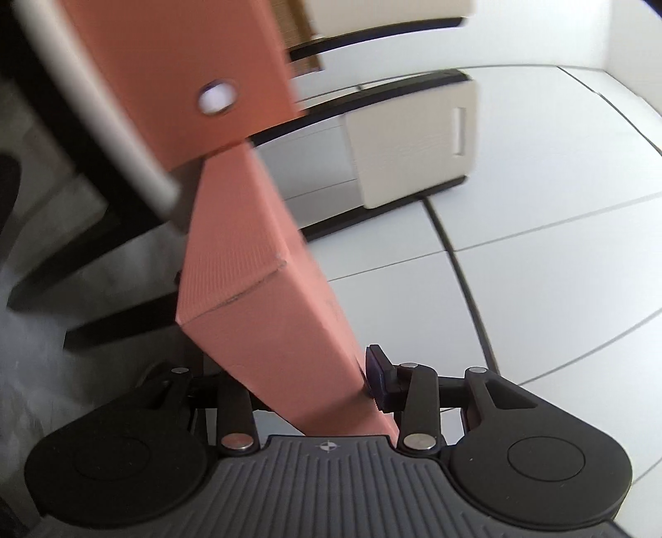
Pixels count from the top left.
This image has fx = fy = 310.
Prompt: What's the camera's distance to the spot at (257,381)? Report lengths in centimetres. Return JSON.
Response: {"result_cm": 8.8}

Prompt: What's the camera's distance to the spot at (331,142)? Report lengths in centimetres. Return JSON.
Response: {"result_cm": 108.8}

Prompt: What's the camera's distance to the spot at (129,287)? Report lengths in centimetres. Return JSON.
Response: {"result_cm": 65.3}

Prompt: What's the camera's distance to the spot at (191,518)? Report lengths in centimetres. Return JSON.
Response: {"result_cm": 3.6}

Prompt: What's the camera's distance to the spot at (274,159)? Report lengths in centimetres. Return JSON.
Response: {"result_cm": 110.7}

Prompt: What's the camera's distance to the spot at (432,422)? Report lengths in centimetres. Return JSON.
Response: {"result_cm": 6.8}

